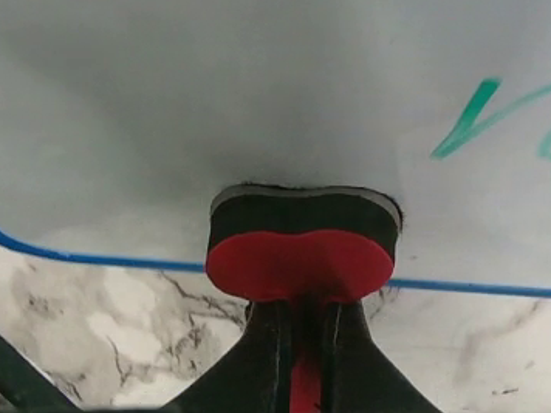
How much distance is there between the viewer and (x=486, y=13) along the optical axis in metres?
0.070

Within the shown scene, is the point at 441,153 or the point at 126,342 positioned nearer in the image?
the point at 441,153

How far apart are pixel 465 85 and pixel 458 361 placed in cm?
15.9

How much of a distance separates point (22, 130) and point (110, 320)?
4.65 inches

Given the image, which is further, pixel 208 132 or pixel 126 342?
pixel 126 342

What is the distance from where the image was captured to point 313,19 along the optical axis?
0.074 m

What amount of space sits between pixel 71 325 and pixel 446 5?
181mm

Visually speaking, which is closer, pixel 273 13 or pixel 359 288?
pixel 273 13

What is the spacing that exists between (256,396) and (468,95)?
0.052m

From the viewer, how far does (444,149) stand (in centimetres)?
10.0

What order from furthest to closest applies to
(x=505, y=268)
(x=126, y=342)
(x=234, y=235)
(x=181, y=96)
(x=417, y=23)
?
(x=126, y=342) > (x=505, y=268) > (x=234, y=235) > (x=181, y=96) > (x=417, y=23)

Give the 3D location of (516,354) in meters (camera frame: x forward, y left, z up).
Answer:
(0.216, -0.089, -0.055)

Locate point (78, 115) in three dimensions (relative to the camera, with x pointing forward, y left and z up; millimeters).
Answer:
(101, 31, 14)

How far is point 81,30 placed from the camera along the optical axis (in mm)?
81

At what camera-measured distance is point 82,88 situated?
0.308 feet

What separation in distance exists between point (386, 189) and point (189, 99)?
4.2cm

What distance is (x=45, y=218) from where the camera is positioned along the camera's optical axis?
145mm

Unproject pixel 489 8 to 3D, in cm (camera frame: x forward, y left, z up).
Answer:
(6.9, -2.5, 2.3)

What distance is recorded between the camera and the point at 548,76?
0.261 ft

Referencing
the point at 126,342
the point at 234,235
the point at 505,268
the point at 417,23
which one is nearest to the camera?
the point at 417,23

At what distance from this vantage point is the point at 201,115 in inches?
3.83

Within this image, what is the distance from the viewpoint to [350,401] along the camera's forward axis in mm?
80
